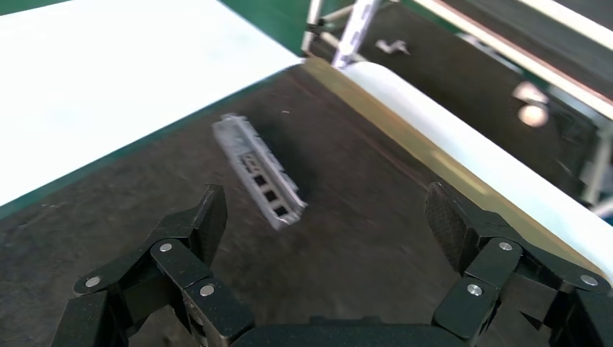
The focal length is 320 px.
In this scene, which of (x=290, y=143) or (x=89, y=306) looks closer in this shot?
(x=89, y=306)

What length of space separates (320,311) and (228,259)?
0.301 feet

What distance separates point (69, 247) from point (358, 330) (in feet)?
0.902

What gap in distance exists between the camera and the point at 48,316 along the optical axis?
0.224 metres

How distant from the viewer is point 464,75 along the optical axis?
51.53 inches

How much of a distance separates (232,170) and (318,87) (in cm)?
18.2

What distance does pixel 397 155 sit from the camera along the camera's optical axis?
1.302ft

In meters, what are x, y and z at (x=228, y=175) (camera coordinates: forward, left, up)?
(0.326, 0.082, 0.002)

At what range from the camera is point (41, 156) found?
1.168 feet

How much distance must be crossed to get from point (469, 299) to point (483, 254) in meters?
0.025

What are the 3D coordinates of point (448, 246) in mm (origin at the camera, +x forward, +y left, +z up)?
(137, -62, -30)

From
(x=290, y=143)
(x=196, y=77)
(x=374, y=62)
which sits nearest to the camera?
(x=290, y=143)

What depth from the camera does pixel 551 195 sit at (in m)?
0.431

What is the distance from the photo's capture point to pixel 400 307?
0.944 feet

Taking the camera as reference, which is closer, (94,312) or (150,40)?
(94,312)

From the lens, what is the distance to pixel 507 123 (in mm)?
1232

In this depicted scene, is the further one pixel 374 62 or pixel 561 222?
pixel 374 62

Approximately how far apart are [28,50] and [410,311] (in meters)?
0.602

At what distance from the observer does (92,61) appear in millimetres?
480

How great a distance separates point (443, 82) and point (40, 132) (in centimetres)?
125.2

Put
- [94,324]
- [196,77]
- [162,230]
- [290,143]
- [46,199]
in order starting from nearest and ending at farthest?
[94,324] < [162,230] < [46,199] < [290,143] < [196,77]

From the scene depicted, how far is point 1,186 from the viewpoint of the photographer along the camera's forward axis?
314mm

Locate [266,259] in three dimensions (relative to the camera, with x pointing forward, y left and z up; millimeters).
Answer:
(285, 37, -74)
